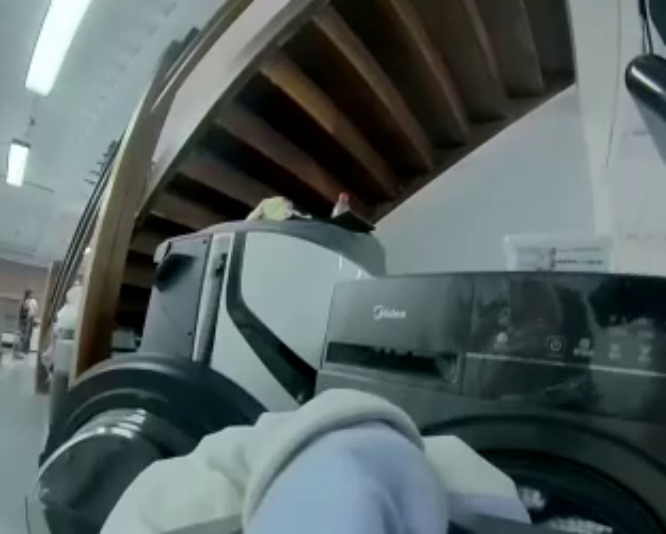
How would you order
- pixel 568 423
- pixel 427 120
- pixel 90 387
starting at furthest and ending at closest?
pixel 427 120 → pixel 90 387 → pixel 568 423

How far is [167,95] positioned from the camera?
157.8 cm

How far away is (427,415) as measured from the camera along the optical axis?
312mm

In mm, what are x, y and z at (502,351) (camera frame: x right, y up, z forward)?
(169, -78, 288)

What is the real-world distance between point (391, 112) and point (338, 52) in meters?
0.42

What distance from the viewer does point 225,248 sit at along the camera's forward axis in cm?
80.9

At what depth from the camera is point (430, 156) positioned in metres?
2.00

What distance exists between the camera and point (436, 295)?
35.7cm

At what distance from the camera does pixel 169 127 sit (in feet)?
5.22

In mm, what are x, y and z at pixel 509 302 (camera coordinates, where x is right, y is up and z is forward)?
(179, -30, 303)

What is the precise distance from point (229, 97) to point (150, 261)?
1.12 metres

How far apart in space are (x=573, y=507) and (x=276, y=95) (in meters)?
1.60

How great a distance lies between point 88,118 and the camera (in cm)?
261.2

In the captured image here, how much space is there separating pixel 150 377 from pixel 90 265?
130.5cm

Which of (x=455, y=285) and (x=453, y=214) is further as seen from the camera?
(x=453, y=214)

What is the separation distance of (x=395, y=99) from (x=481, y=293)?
1587 mm

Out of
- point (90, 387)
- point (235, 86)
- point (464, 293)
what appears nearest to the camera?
point (464, 293)

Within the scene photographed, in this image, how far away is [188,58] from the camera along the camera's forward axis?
58.91 inches

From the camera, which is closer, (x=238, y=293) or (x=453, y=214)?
(x=238, y=293)

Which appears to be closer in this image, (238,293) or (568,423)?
(568,423)

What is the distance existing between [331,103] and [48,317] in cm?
290.6

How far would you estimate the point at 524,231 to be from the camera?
169.0cm

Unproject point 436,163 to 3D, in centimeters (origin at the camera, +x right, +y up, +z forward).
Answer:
(65.5, 68.1, 204.4)
